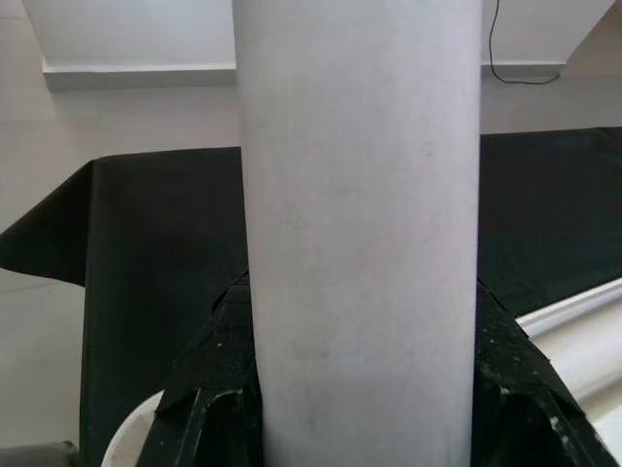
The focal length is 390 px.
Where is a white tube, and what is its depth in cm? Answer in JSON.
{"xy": [360, 89], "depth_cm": 5.1}
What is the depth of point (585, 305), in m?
0.231
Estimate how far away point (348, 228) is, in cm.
5.3
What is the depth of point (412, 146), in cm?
5.3
